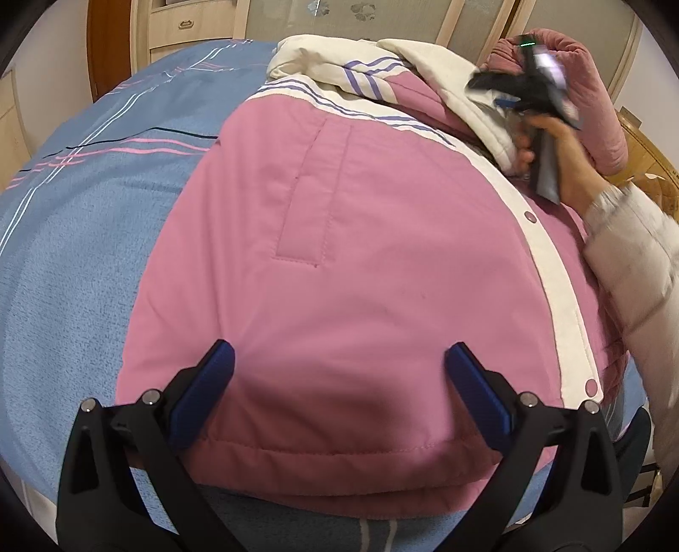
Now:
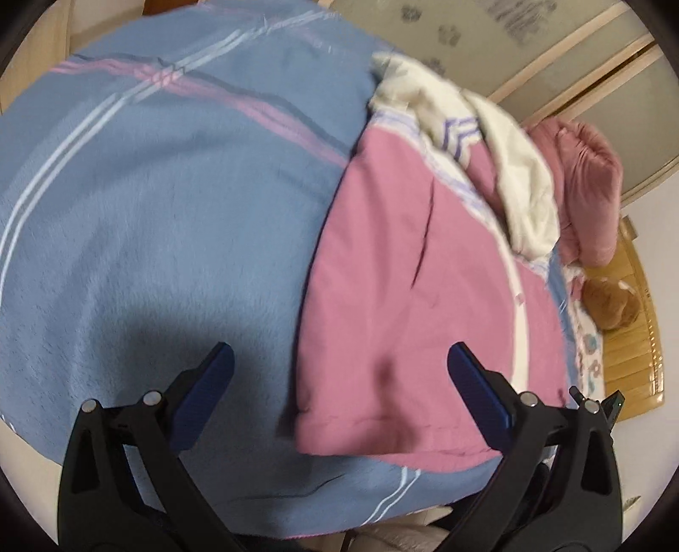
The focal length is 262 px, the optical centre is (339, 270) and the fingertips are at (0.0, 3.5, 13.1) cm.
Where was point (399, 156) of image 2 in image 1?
[270, 113]
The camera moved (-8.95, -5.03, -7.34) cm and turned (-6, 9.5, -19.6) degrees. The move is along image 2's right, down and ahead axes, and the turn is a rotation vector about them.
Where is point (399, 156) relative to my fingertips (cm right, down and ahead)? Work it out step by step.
In image 1: (270, 113)
Lens distortion: too large to triangulate
Estimated depth: about 22.2 cm
Right of the camera: about 5.6 cm
Down from the camera: about -10.6 cm
From the fingertips = (right, down, depth) - fingertips = (5.6, -10.6, 22.2) - (0.0, 3.5, 13.1) = (5.6, -14.1, 9.1) cm
Between the fingers? no
